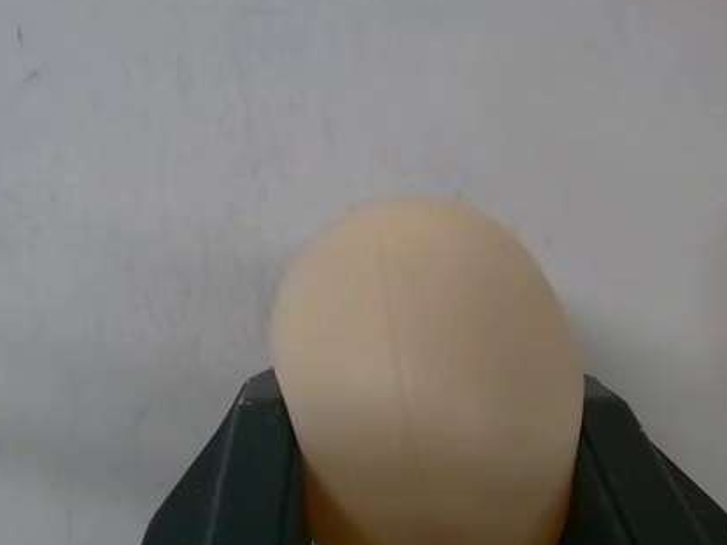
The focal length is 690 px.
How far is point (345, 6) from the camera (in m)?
0.127
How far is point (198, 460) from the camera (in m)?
0.080
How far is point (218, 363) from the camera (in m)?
0.103
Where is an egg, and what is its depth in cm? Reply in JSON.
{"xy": [428, 363], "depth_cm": 7.0}
